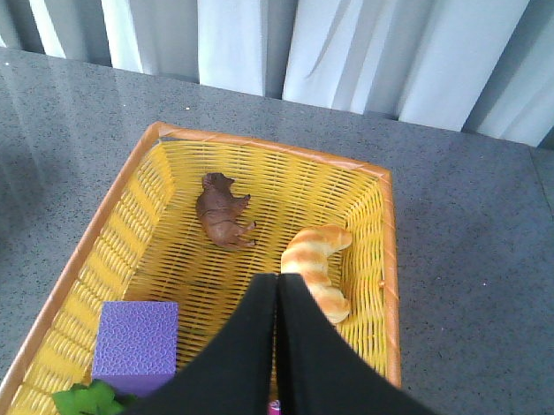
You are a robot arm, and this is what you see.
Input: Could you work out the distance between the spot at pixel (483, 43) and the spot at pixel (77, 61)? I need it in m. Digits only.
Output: 0.577
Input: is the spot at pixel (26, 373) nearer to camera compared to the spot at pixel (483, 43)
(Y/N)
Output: Y
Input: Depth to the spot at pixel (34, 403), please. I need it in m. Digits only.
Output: 0.322
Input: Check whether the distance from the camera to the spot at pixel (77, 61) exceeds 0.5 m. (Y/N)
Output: Y
